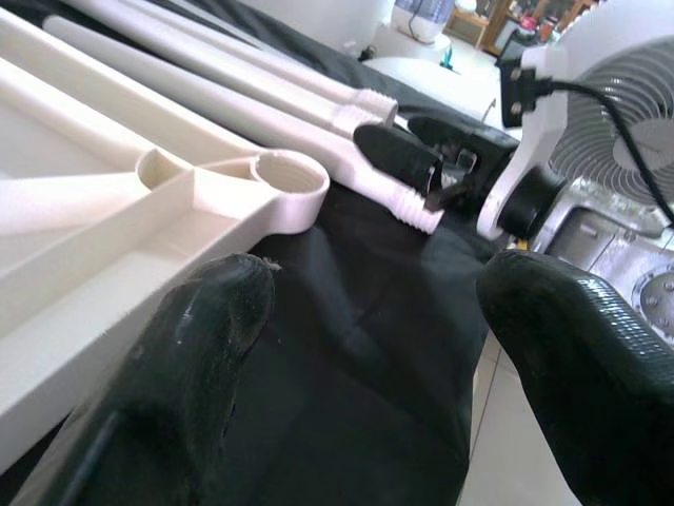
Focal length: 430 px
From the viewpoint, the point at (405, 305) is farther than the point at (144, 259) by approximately 6.1 cm.
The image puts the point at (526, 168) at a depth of 26.1 cm.
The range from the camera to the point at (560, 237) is 26.7 cm.
